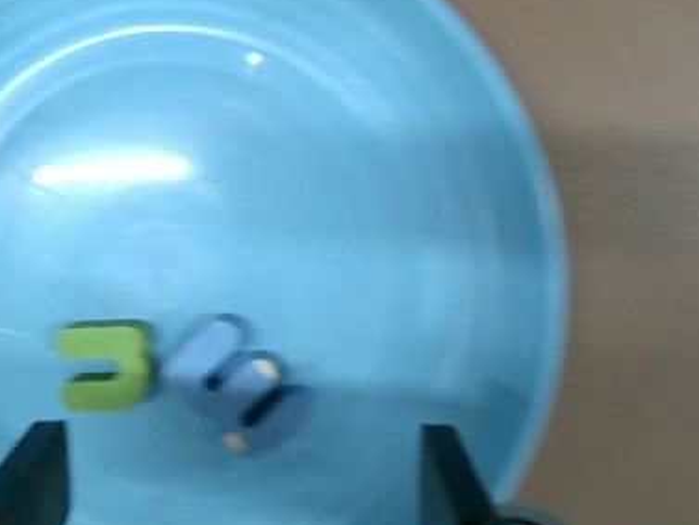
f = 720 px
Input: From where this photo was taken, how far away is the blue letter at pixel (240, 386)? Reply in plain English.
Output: About 19.1 cm from the camera.
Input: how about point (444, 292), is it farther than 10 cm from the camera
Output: Yes
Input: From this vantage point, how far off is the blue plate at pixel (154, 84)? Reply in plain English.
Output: 18.2 cm or so.
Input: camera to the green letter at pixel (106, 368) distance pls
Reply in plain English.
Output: About 19.3 cm.
